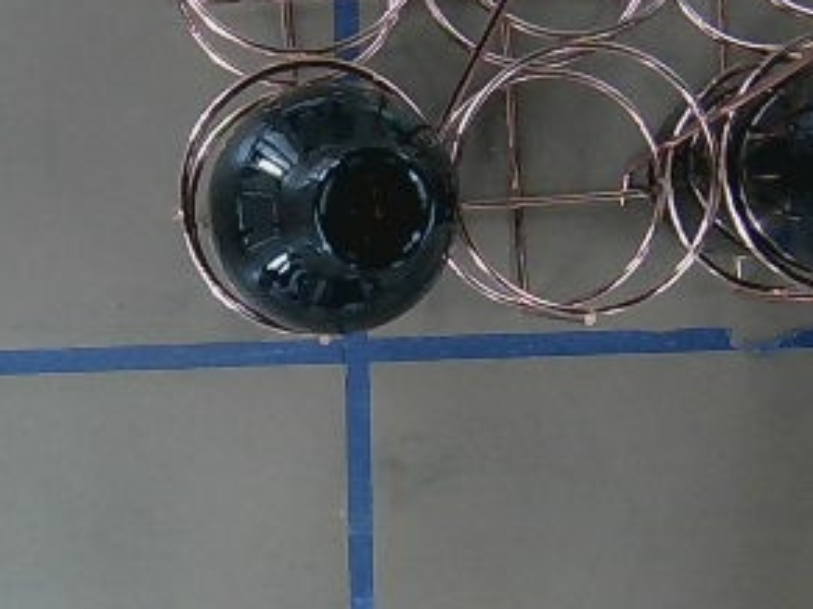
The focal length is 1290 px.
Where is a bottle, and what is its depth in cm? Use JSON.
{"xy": [329, 176], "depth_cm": 26.4}
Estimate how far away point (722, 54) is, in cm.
51.7
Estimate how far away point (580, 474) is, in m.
0.529
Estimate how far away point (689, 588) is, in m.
0.534
